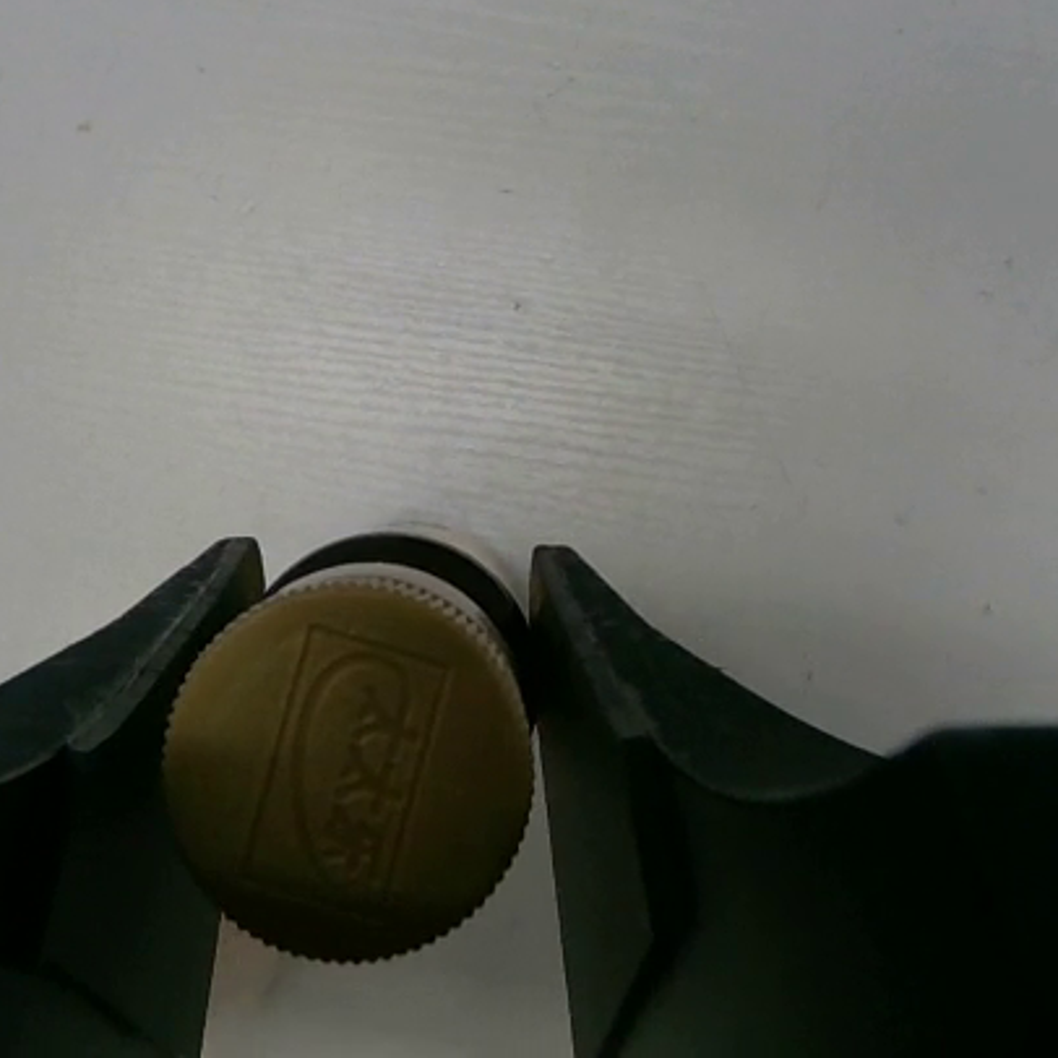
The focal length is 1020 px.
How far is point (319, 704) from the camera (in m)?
0.081
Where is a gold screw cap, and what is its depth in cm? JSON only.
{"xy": [350, 751], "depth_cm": 8.0}
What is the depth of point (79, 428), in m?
0.238
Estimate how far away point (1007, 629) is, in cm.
21.3
